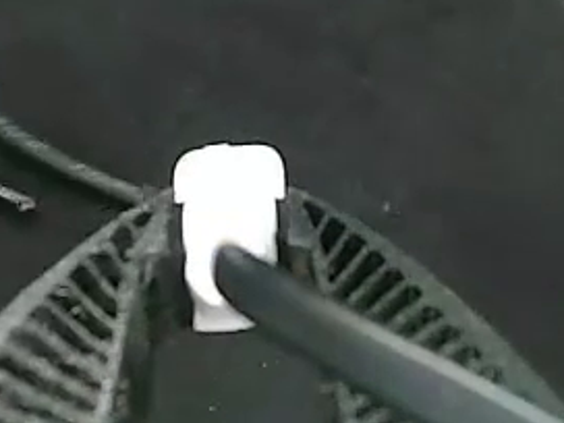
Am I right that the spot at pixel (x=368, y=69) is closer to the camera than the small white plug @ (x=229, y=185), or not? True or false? false
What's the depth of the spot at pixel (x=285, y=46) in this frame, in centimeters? 21.2 centimeters
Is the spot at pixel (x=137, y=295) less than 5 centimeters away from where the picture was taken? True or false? false
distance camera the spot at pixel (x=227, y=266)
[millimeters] 119 millimeters
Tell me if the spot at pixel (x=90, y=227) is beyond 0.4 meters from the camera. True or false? false
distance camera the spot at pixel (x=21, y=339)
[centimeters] 10.3 centimeters
